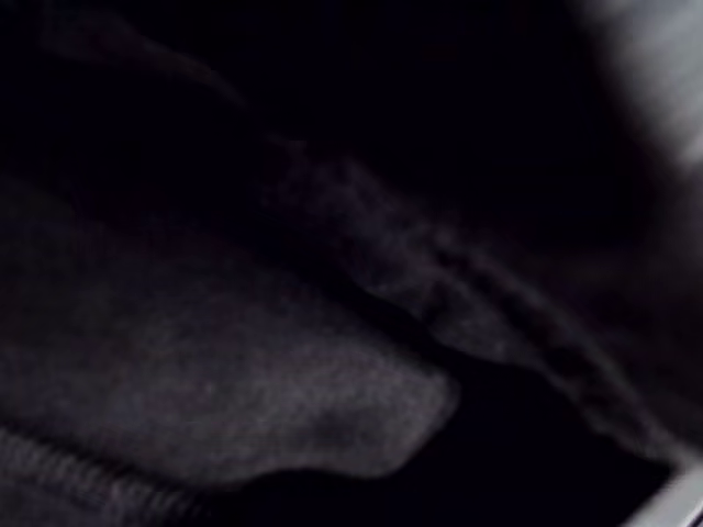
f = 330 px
Of pixel (74, 268) and pixel (603, 292), the one nearer the lens is pixel (74, 268).
The straight-line distance between pixel (603, 292) and pixel (669, 500) is 48 mm.
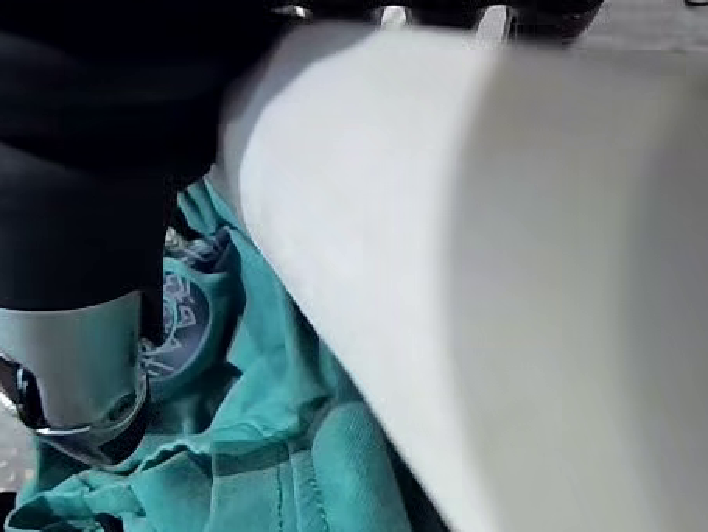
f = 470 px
Of pixel (378, 380) and pixel (294, 518), the one nearer the lens is pixel (378, 380).
The straight-line distance between pixel (115, 187) and pixel (304, 91) is 35 mm.
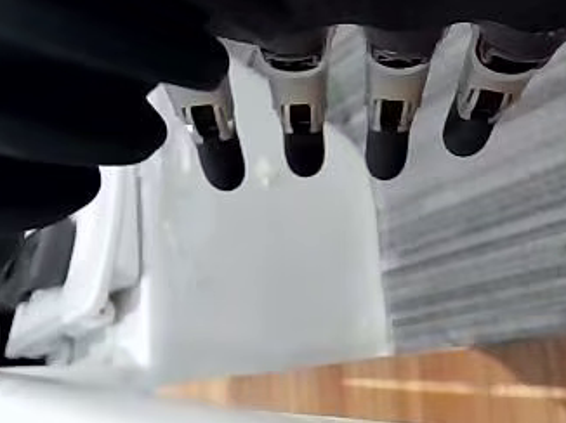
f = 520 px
Of pixel (315, 63) and pixel (110, 221), the one nearer the lens is pixel (315, 63).
The straight-line distance between pixel (492, 96) and pixel (110, 221) is 431 mm.
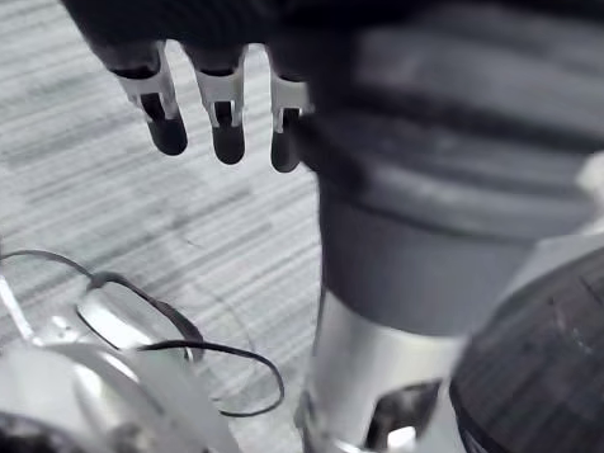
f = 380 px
Of pixel (230, 249) and pixel (192, 424), the one nearer the lens is pixel (192, 424).
The straight-line distance between pixel (305, 234) and pixel (373, 336) is 601 mm.
